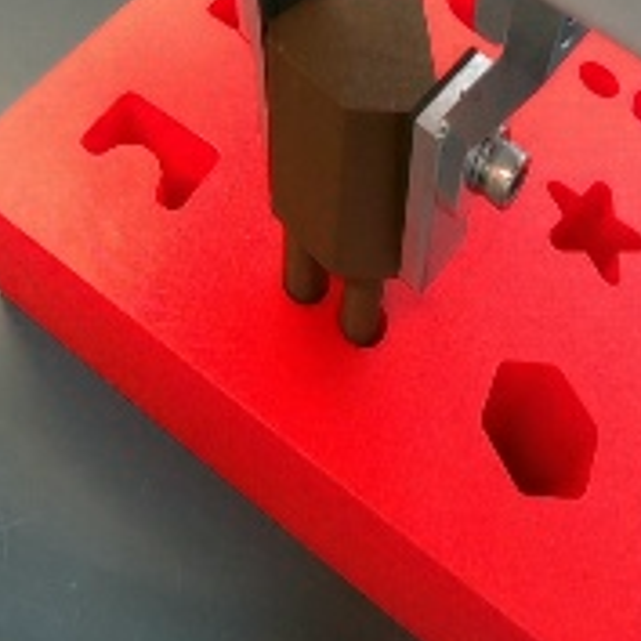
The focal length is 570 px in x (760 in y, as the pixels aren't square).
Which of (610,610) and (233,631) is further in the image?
(233,631)

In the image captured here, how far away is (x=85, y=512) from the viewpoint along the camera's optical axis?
18.5 centimetres

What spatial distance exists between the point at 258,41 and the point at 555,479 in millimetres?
137

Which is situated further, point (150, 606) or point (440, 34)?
point (440, 34)

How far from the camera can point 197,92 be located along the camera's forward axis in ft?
0.67

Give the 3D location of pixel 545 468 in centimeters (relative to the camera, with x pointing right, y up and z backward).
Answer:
(7.6, -3.8, -19.1)

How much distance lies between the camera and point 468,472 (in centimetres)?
15.5

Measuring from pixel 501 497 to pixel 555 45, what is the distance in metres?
0.09

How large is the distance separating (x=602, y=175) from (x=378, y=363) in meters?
0.12

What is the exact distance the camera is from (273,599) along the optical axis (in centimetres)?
18.2

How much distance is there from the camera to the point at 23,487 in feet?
0.61

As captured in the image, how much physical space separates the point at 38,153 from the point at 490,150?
0.477ft

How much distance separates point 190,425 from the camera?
184 millimetres

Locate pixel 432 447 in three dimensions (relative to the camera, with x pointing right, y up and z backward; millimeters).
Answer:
(31, -26, -156)

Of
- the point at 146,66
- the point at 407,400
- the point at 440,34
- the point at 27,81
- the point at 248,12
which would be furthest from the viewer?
the point at 27,81

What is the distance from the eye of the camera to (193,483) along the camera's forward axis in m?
0.19

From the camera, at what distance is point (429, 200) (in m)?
0.12

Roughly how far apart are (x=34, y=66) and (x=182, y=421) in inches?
6.68

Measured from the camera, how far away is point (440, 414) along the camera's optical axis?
0.528 ft

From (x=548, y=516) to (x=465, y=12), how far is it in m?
0.18

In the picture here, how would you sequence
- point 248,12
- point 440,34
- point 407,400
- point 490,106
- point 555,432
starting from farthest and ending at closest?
1. point 440,34
2. point 555,432
3. point 407,400
4. point 248,12
5. point 490,106

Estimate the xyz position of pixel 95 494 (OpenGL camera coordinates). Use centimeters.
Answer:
(-7.4, -4.3, -18.8)

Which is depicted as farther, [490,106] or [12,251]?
[12,251]
